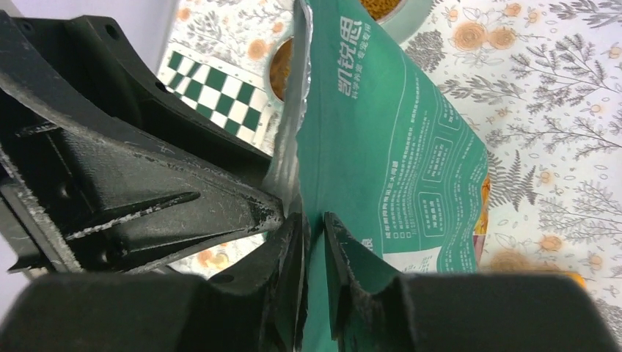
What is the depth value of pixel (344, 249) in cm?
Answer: about 9.8 cm
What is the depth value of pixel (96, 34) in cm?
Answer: about 13.4 cm
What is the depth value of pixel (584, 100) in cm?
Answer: about 37.9 cm
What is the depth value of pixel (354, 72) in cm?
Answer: about 16.1 cm
